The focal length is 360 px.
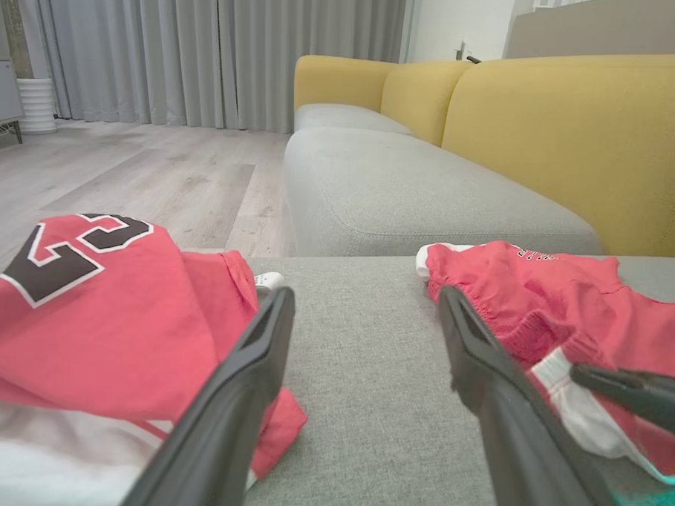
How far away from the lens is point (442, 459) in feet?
0.576

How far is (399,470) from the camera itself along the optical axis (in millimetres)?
170

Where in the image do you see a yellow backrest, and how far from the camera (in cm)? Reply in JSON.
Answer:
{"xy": [632, 148], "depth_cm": 66.6}

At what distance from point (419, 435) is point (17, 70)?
343.2 centimetres

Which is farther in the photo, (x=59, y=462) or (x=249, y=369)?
(x=59, y=462)

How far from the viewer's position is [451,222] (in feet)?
2.020

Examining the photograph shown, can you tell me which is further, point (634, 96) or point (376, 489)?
point (634, 96)

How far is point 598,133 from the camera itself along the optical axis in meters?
0.748

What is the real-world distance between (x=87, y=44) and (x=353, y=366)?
3908 mm

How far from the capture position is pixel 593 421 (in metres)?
0.164

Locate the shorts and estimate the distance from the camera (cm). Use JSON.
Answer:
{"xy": [632, 334], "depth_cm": 24.5}

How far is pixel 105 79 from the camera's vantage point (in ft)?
10.442

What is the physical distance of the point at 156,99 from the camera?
3.290 metres

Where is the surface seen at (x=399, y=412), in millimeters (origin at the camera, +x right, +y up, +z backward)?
(35, -91, -201)

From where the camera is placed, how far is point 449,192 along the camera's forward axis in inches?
27.65

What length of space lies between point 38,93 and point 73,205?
1673 mm

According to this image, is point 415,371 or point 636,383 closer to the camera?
point 636,383

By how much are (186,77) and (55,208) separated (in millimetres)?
2266

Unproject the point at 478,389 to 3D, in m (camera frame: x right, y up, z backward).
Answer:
(0.031, -0.030, -0.076)
